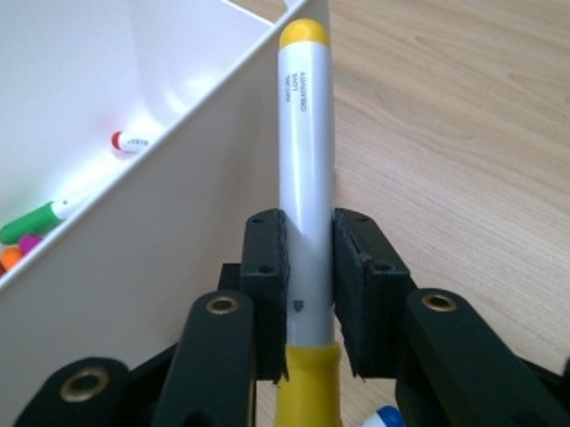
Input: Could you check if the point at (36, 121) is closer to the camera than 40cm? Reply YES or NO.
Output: YES
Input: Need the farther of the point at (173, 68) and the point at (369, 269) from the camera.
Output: I think the point at (173, 68).
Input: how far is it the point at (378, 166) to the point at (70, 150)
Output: Close to 22.5cm.
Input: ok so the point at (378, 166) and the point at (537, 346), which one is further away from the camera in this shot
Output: The point at (378, 166), I'd say.
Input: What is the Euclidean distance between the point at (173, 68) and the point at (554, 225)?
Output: Just about 28.1cm.
